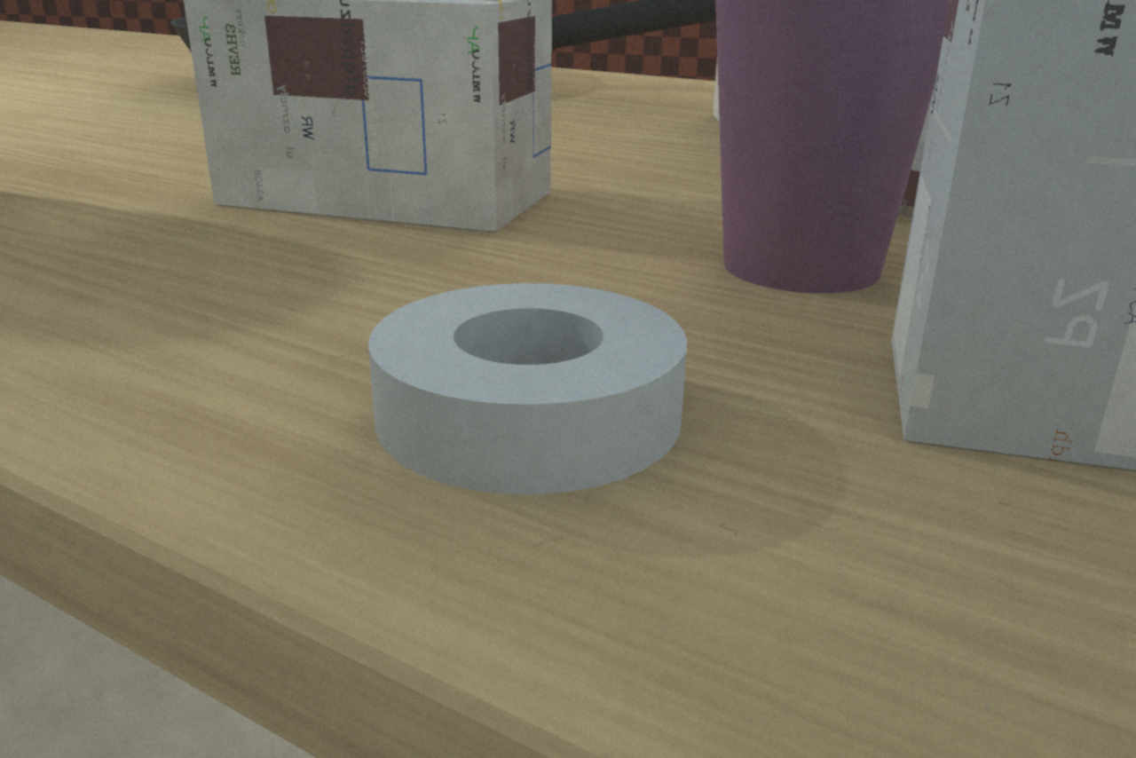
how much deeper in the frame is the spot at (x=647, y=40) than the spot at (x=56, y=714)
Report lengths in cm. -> Approx. 201.3 cm.
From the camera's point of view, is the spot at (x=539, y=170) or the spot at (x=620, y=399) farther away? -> The spot at (x=539, y=170).
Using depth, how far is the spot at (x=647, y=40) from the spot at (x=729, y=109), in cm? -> Approx. 284.9 cm.
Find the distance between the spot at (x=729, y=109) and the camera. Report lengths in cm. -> Approx. 27.5 cm.
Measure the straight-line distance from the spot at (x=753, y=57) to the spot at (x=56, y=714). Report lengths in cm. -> Approx. 96.9 cm.
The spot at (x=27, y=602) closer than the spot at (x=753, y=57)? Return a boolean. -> False
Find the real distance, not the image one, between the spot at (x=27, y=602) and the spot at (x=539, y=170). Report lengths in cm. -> Approx. 100.0 cm.
